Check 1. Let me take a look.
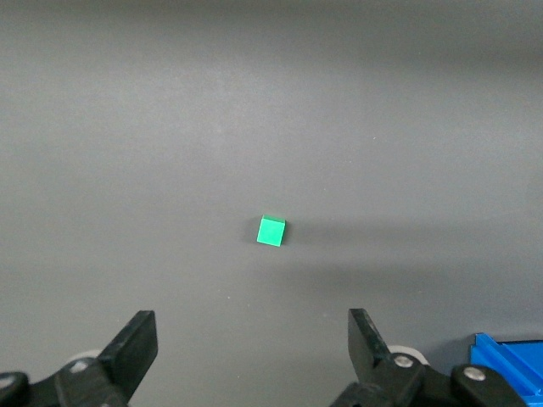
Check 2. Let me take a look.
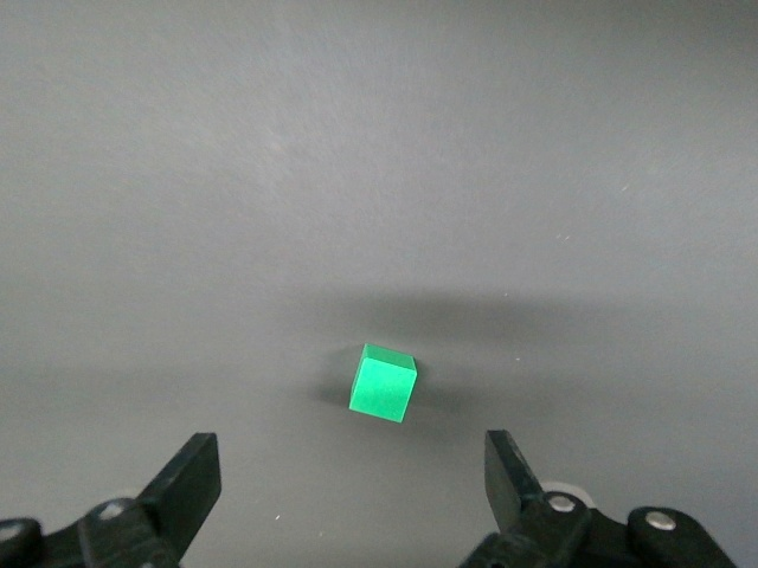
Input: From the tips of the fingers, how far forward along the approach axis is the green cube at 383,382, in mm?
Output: 117
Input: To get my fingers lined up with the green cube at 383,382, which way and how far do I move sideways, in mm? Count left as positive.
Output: -10
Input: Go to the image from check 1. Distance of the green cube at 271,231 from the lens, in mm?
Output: 499
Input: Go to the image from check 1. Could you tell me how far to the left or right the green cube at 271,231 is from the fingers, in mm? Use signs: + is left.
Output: -6
